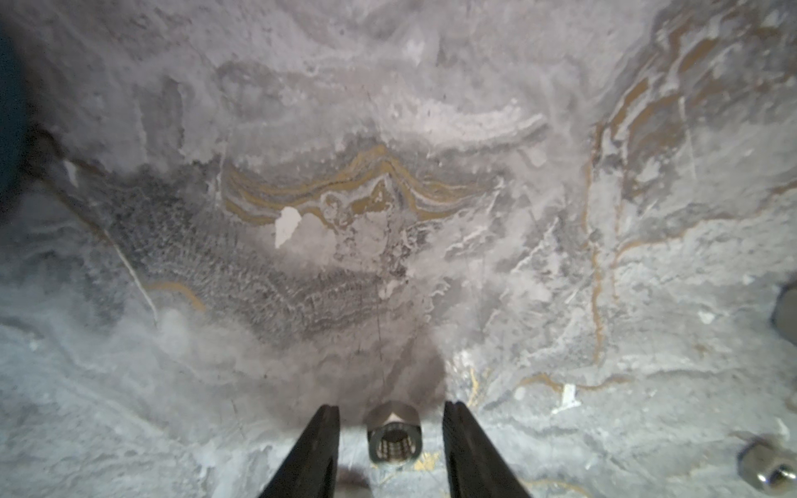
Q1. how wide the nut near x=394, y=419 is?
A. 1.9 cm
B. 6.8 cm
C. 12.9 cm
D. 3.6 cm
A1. A

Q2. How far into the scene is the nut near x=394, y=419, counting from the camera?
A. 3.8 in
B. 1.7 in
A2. A

